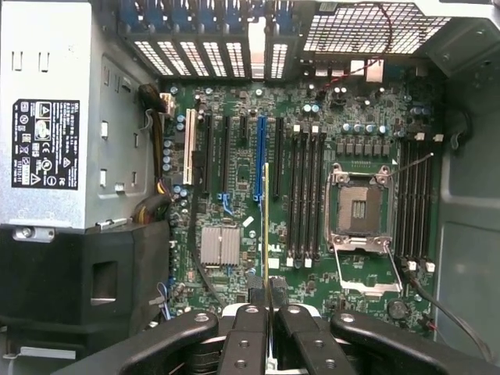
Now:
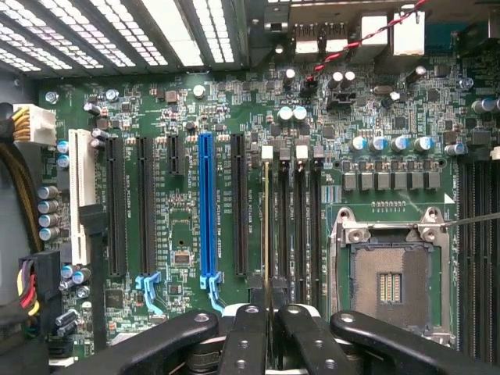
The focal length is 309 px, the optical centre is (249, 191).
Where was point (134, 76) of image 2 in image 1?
[222, 81]
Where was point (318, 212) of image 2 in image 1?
[321, 165]
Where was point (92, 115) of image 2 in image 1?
[196, 101]
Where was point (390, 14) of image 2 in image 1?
[365, 60]
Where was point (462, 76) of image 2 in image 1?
[406, 94]
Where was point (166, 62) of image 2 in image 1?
[243, 75]
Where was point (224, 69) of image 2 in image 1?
[274, 81]
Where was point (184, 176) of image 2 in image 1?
[247, 140]
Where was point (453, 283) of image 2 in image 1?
[394, 209]
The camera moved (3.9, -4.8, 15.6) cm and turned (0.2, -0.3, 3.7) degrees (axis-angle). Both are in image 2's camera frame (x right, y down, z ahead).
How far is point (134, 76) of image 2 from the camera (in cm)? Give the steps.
Same point in image 1: (222, 81)
Lens distortion: small
With the camera's turn undone = (222, 81) rotated by (-0.2, 0.3, -3.7) degrees = (217, 84)
Disparity in x = 217 - 134 = 83 px
Pixels from centre = 217 - 249 = -32 px
Depth = (focal length * move right - pixels from centre * move ahead) / disparity = (309 * 3.9 - (-32) * 15.6) / 83 = (1205.1 - (-499.2)) / 83 = 1704.3 / 83 = 20.5 cm
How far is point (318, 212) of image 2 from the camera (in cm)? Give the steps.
Same point in image 1: (321, 165)
Lens distortion: small
With the camera's turn undone = (321, 165) rotated by (-0.2, 0.3, -3.7) degrees = (321, 161)
Disparity in y = 161 - 212 = -51 px
Pixels from centre = 161 - 191 = -30 px
Depth = (focal length * move down - pixels from centre * move ahead) / disparity = (309 * (-4.8) - (-30) * 15.6) / (-51) = (-1483.2 - (-468)) / (-51) = -1015.2 / (-51) = 19.9 cm
